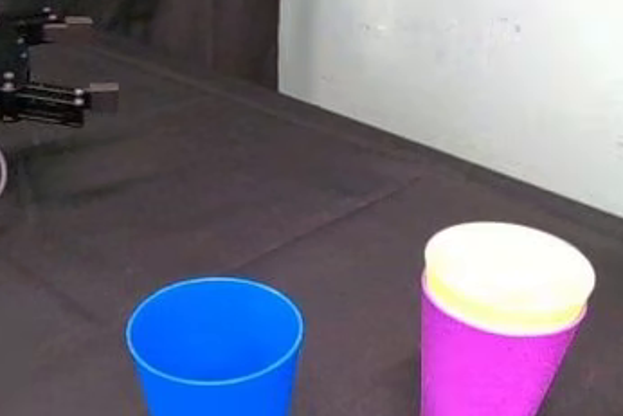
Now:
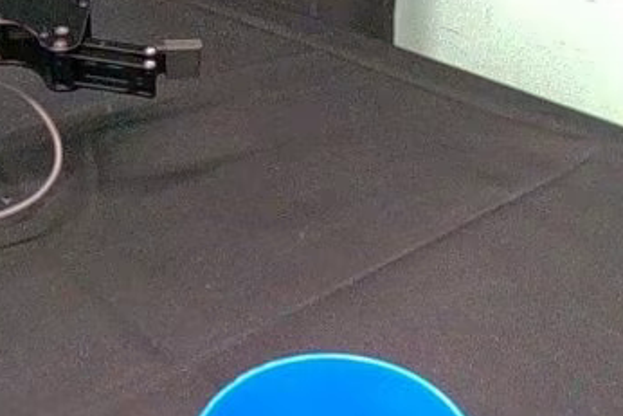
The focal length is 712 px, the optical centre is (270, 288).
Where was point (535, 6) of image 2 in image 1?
[394, 60]
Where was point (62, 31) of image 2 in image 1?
[9, 75]
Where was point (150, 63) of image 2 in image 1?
[79, 101]
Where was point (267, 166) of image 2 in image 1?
[171, 185]
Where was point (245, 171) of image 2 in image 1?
[154, 189]
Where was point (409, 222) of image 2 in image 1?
[282, 223]
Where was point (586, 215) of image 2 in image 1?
[413, 216]
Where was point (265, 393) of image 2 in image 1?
[174, 301]
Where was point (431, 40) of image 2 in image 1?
[310, 88]
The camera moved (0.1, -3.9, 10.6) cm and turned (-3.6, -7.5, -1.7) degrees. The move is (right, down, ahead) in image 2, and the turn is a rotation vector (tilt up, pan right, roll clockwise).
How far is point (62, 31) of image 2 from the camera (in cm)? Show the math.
Match in image 1: (9, 75)
Lens distortion: small
With the camera's turn undone = (9, 75) rotated by (3.6, 7.5, 1.7) degrees = (113, 28)
Parallax in x = 113 - 62 = 51 px
Pixels from centre = 113 - 270 = -157 px
Depth = (focal length × move right - pixels from centre × move ahead) / parallax = (712 × 0.1 - (-157) × 10.6) / 51 = (71.2 - (-1664.2)) / 51 = 1735.4 / 51 = 34.0 cm
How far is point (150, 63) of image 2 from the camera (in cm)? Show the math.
Match in image 1: (79, 101)
Lens distortion: small
With the camera's turn undone = (79, 101) rotated by (3.6, 7.5, 1.7) degrees = (180, 54)
Parallax in x = 180 - 150 = 30 px
Pixels from centre = 180 - 270 = -90 px
Depth = (focal length × move right - pixels from centre × move ahead) / parallax = (712 × 0.1 - (-90) × 10.6) / 30 = (71.2 - (-954)) / 30 = 1025.2 / 30 = 34.2 cm
